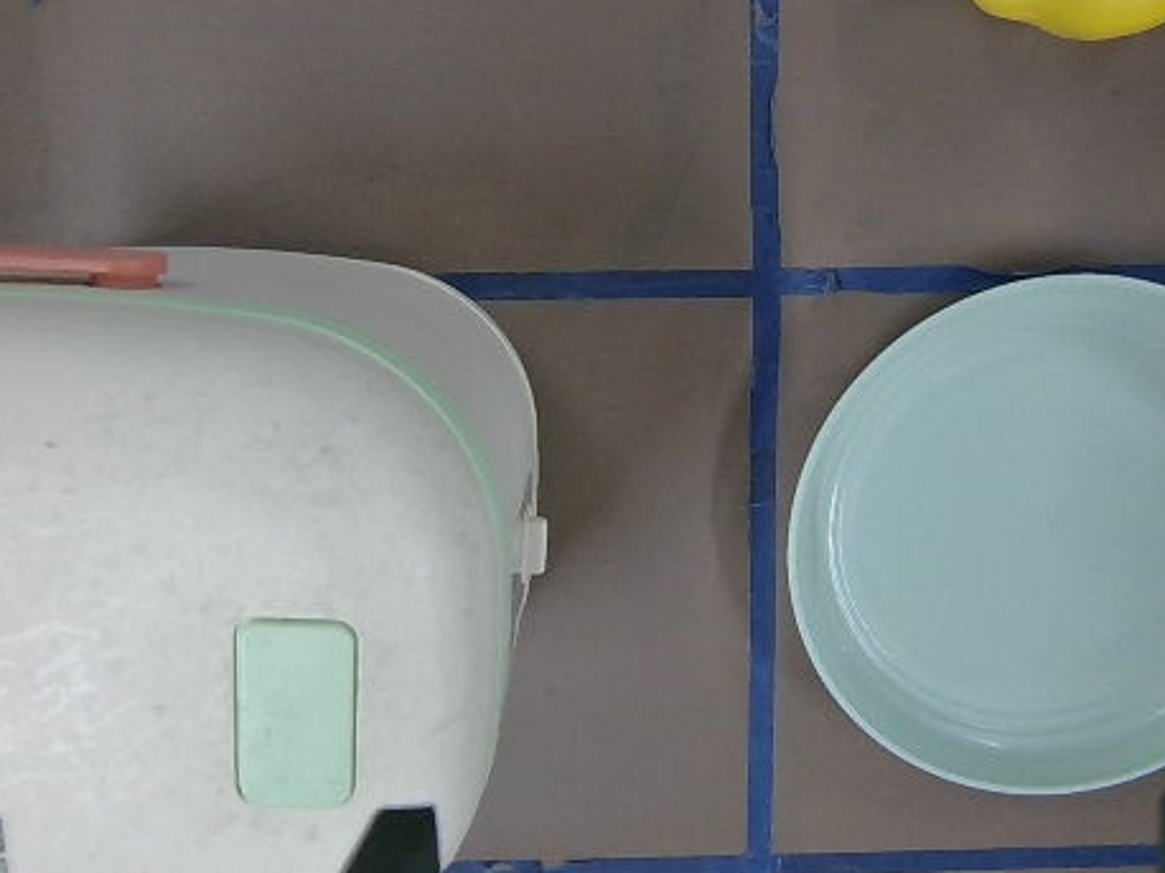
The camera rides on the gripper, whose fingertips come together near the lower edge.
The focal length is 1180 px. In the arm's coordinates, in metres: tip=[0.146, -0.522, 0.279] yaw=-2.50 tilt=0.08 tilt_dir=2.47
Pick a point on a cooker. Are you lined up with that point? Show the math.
Cooker: at (169, 601)
Going straight down, the gripper lands at: (723, 424)
Error right in the image ≈ -0.125 m
Error up in the image ≈ 0.001 m
Image right, in the arm's axes = (cos(yaw), sin(yaw)) = (cos(-2.50), sin(-2.50)) = (-0.801, -0.598)
Image up, in the arm's axes = (-sin(yaw), cos(yaw)) = (0.598, -0.801)
Move = error right * image right + error up * image up = -0.125 * (-0.801, -0.598) + 0.001 * (0.598, -0.801) = (0.101, 0.074) m
New position = tip + move = (0.146, -0.522) + (0.101, 0.074) = (0.247, -0.448) m
Length of the move = sqrt(0.101^2 + 0.074^2) = 0.125 m
Lined up (within 0.02 m)? 0.125 >= 0.02, so no
